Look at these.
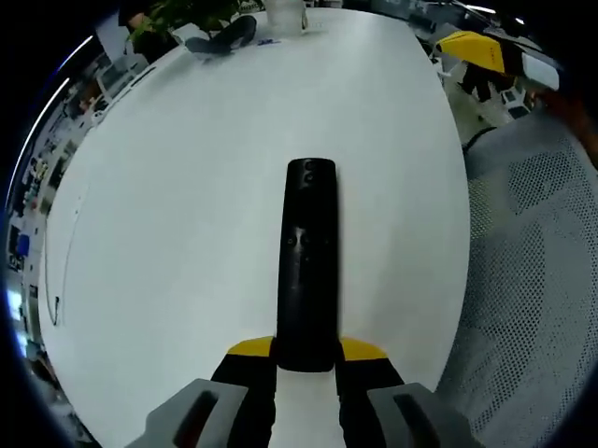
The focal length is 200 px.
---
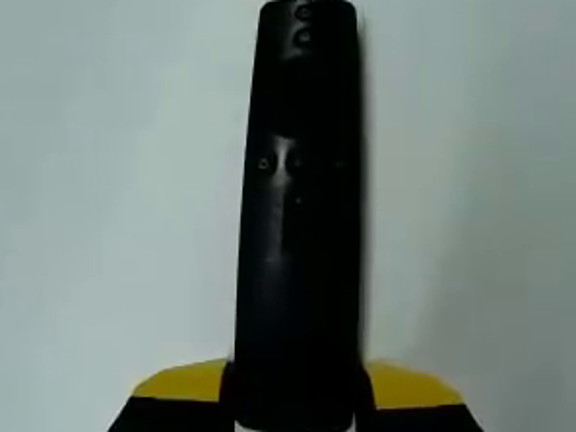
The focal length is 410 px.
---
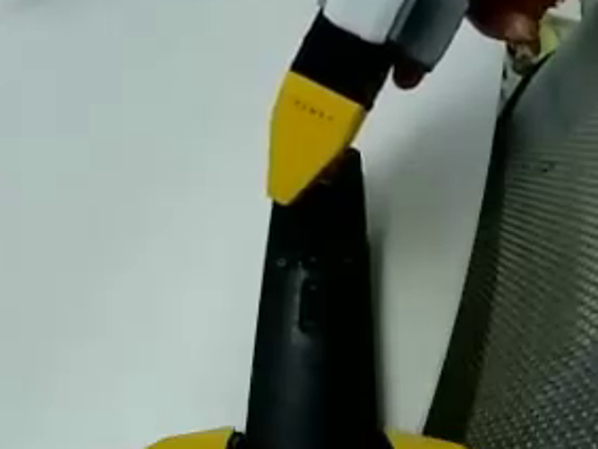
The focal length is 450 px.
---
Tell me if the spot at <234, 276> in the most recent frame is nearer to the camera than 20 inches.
yes

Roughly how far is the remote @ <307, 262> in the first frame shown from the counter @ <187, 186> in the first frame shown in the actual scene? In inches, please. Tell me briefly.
~5.6 inches

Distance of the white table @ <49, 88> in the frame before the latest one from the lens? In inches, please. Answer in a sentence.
It's 6.3 inches away.

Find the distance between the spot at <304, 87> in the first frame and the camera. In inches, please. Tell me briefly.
Around 7.8 inches.

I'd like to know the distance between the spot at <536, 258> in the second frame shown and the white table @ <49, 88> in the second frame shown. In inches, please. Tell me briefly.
8.6 inches or so.

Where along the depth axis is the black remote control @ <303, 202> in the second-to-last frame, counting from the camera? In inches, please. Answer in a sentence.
It's roughly 4.7 inches from the lens.

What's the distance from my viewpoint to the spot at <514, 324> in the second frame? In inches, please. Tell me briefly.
About 5.1 inches.

